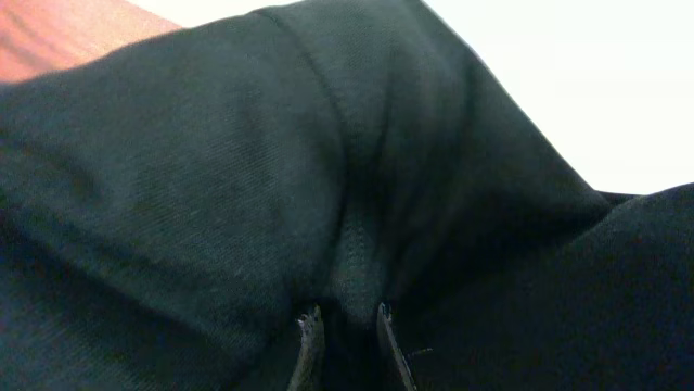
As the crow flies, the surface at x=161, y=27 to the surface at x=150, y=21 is 0.01 m.
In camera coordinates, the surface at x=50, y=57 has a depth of 0.21 m.
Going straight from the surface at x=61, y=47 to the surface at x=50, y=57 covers 0.01 m.
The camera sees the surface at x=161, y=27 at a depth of 0.23 m.
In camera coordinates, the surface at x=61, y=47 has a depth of 0.22 m.
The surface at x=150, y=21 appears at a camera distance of 0.24 m.
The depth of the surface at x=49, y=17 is 0.23 m.
